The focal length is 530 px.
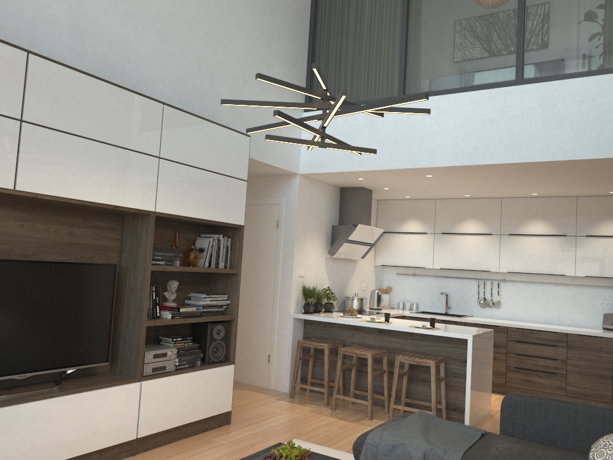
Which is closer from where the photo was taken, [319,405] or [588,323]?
[319,405]

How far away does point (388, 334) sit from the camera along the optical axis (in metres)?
5.43

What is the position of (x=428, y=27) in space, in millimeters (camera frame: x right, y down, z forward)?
(1225, -2022, 5314)

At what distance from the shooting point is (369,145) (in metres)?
5.50

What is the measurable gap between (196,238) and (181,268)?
1.99 ft

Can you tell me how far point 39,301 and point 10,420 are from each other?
0.69m

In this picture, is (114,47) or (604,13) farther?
(604,13)

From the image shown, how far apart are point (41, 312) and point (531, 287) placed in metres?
5.71

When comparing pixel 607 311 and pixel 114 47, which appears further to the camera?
pixel 607 311

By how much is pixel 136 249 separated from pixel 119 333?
62cm

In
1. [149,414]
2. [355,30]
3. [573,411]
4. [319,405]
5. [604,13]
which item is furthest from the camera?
[355,30]

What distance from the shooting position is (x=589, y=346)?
19.2 ft

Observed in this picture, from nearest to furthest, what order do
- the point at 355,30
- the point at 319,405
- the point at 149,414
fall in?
the point at 149,414 → the point at 319,405 → the point at 355,30

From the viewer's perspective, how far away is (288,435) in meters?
4.31

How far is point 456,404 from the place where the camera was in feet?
16.4

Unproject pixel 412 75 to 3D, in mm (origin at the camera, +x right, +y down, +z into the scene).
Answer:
(1068, -1563, 5364)

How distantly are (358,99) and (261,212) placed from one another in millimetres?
1680

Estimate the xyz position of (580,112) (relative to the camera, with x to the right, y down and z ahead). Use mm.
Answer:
(2302, -987, 4453)

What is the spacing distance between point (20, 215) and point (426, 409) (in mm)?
3931

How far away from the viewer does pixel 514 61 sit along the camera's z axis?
4.83 metres

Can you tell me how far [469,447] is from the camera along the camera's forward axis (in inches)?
116

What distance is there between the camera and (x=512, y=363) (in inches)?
246

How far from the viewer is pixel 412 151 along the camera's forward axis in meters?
5.23
